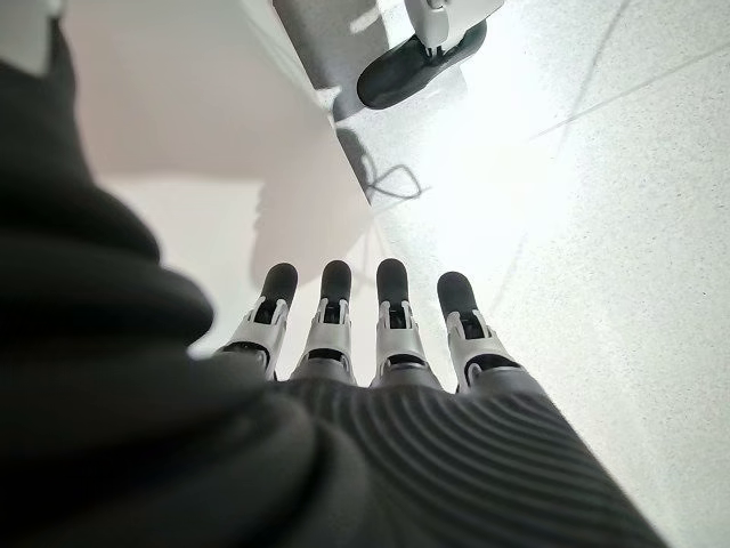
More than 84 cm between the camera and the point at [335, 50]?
No.

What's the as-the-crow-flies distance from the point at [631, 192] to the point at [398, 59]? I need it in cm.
About 39.8 cm, straight-line.

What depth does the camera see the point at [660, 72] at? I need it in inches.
Looks like 18.1 in.

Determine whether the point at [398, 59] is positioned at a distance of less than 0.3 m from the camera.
No.

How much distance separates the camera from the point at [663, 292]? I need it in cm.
Maybe 52.8 cm.

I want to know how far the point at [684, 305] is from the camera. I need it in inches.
20.7 in, roughly.

